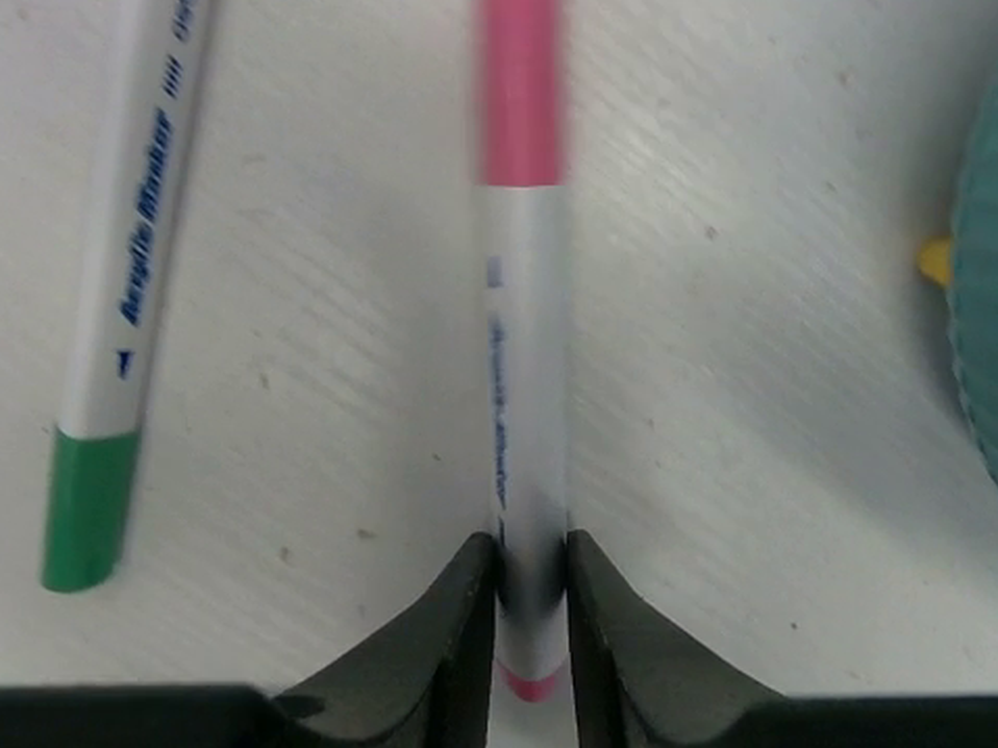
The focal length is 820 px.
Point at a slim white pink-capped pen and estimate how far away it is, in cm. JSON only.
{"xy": [524, 173], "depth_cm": 12.2}
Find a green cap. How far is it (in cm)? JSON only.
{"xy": [92, 469], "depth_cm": 13.5}
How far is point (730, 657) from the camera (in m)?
0.161
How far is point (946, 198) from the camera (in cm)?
13.4
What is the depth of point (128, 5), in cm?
11.4
